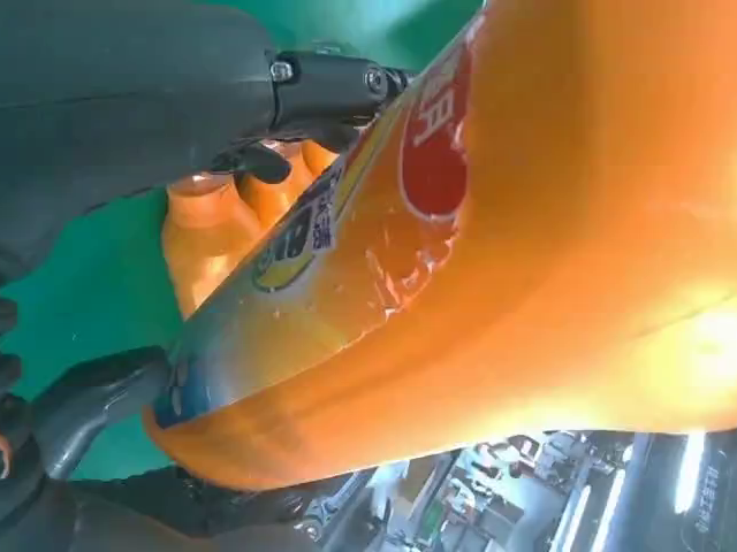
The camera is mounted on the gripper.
### farther from camera: the surface at 255,230 or the surface at 27,313?
The surface at 255,230, by depth.

### Give an estimate of the distance between the surface at 168,212 and the surface at 27,313.
They're about 0.110 m apart.

### What depth does the camera see the surface at 237,236 at?
Roughly 0.363 m from the viewpoint.

### which one is more distant the surface at 25,311 or the surface at 240,205
That's the surface at 240,205.

